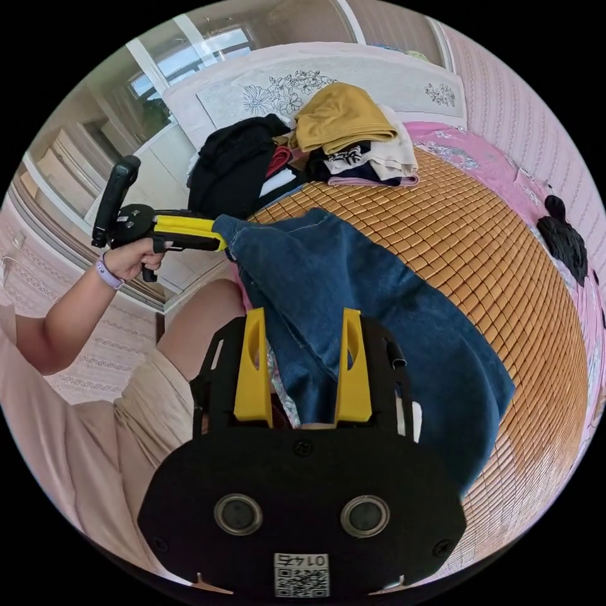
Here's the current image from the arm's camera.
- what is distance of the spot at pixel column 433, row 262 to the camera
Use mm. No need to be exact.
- 328 millimetres from the camera.
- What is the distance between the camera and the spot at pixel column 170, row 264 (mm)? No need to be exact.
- Its depth is about 1044 millimetres.
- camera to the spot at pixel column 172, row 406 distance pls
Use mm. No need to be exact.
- Somewhere near 228 millimetres.
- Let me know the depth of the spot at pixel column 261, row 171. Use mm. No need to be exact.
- Estimated at 421 millimetres.
